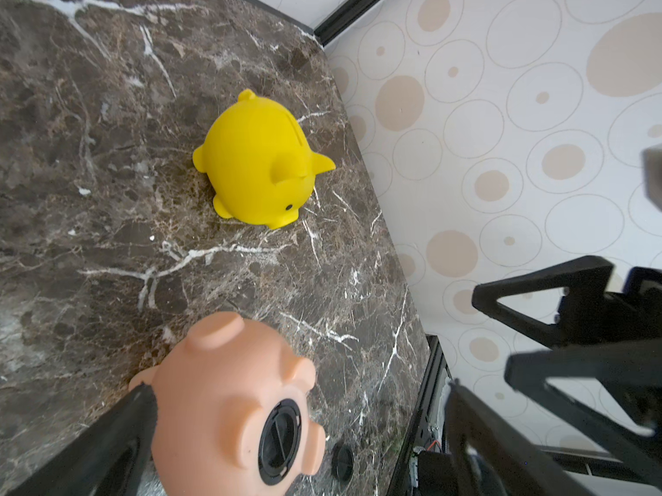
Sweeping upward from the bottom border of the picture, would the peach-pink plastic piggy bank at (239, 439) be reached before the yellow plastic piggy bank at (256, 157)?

yes

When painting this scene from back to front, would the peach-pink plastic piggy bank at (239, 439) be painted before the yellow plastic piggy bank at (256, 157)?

no

